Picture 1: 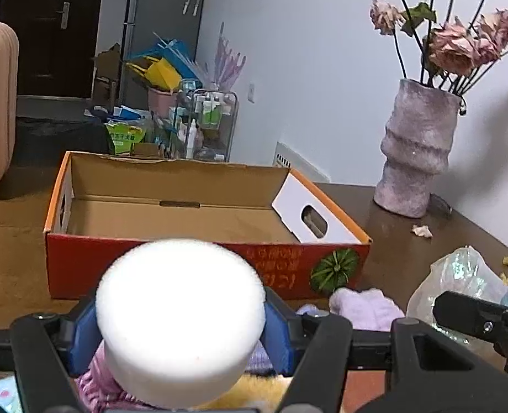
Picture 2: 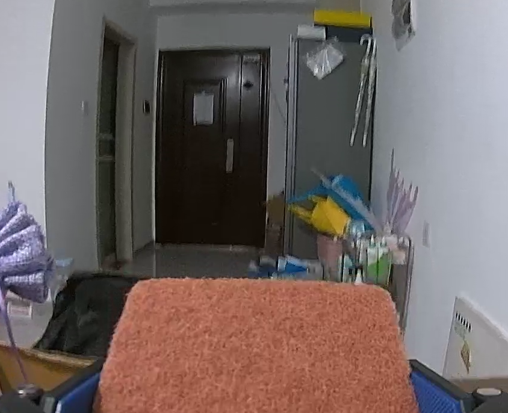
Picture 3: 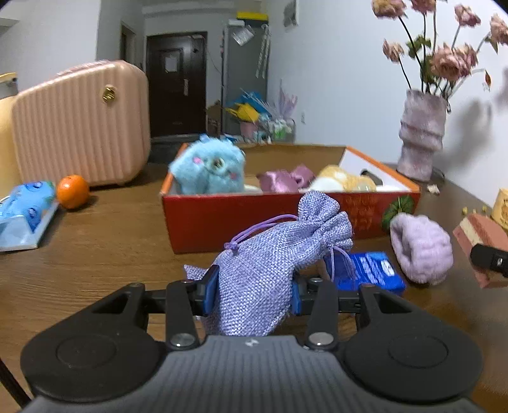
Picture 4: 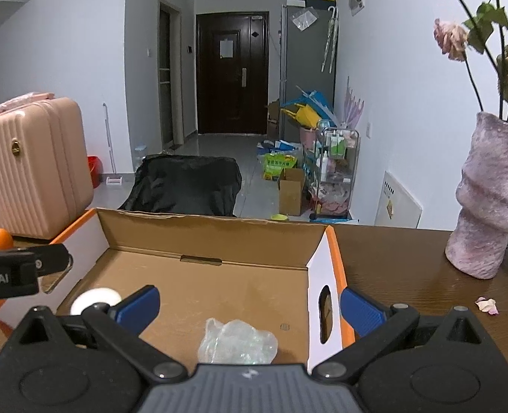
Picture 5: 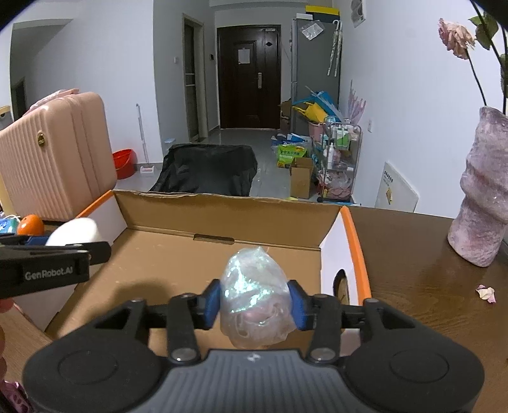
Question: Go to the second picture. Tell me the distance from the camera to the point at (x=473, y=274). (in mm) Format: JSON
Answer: {"value_mm": 1198}

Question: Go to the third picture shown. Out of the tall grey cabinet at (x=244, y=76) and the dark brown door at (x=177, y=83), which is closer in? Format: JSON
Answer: {"value": "tall grey cabinet"}

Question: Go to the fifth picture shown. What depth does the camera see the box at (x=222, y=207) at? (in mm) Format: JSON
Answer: {"value_mm": 293}

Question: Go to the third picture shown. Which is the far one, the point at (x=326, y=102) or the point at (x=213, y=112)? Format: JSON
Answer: {"value": "point at (x=213, y=112)"}

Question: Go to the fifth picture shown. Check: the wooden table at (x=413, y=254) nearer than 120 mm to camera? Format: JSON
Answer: {"value": false}

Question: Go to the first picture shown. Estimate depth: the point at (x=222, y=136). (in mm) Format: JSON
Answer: {"value_mm": 2241}

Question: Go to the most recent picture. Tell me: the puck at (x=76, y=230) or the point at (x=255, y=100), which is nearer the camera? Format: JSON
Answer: {"value": "puck at (x=76, y=230)"}

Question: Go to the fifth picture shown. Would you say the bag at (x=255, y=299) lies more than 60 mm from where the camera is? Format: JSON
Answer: {"value": true}

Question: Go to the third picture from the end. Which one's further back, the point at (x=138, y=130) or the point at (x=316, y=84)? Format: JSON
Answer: {"value": "point at (x=316, y=84)"}

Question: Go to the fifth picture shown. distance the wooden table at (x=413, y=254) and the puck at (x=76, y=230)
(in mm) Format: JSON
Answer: {"value_mm": 411}

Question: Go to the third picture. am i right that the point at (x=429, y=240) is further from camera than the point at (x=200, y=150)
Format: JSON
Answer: {"value": false}

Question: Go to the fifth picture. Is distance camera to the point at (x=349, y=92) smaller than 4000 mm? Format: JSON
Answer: {"value": true}

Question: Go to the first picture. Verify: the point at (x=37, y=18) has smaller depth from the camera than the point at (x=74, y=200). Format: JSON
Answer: {"value": false}

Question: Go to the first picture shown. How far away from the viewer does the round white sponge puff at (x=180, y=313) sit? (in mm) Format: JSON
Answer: {"value_mm": 116}

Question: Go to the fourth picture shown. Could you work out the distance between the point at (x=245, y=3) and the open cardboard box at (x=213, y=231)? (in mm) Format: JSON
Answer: {"value_mm": 4649}

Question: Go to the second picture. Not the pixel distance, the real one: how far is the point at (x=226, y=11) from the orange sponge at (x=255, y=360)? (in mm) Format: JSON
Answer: {"value_mm": 4845}

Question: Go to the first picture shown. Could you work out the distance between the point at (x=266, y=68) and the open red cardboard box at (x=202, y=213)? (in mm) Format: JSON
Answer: {"value_mm": 1464}

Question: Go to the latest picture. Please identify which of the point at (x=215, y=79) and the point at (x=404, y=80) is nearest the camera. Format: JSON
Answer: {"value": "point at (x=404, y=80)"}

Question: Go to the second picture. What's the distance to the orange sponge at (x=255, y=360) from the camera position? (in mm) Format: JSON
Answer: {"value_mm": 120}

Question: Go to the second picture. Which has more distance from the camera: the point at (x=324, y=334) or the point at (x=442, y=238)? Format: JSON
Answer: {"value": "point at (x=442, y=238)"}

